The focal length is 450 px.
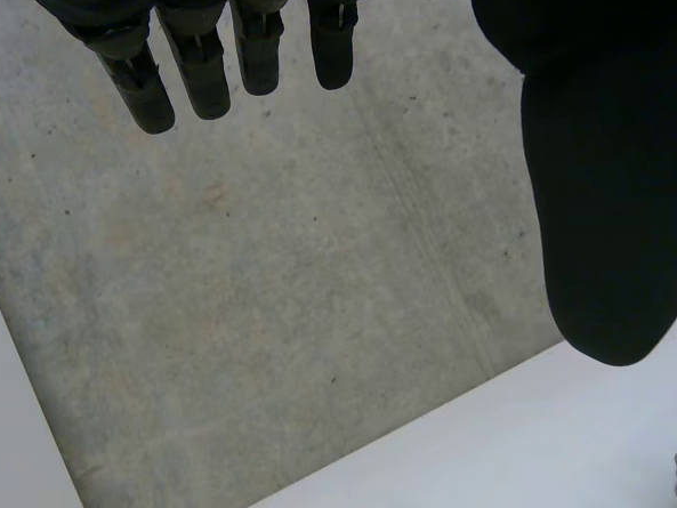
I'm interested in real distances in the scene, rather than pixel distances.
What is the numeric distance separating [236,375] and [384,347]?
0.681ft

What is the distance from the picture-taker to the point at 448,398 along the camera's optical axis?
0.63 meters

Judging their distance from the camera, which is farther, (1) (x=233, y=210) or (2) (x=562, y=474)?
(1) (x=233, y=210)

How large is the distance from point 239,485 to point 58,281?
37.0 centimetres

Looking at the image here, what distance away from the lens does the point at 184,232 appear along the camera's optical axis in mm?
633

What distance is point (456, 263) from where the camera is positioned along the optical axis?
654 mm

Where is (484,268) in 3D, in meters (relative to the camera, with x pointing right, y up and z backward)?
(0.216, -0.022, -0.657)

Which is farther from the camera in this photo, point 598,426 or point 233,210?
point 233,210

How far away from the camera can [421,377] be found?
63.4cm

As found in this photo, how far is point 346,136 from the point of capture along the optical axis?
26.09 inches

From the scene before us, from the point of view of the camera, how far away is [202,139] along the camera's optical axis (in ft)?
2.12

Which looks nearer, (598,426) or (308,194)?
(598,426)

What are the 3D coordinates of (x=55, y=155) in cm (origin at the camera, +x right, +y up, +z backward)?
(-39.6, 13.7, -63.2)

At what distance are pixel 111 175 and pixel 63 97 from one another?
13.3cm

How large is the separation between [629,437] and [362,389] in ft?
1.12

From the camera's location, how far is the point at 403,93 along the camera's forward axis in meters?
0.68

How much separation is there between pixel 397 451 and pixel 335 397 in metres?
0.12

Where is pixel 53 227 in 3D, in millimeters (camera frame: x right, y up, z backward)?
(-393, 36, -622)

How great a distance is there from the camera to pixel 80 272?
618 mm

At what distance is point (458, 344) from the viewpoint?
2.107 ft

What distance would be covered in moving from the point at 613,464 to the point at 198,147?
0.60 meters
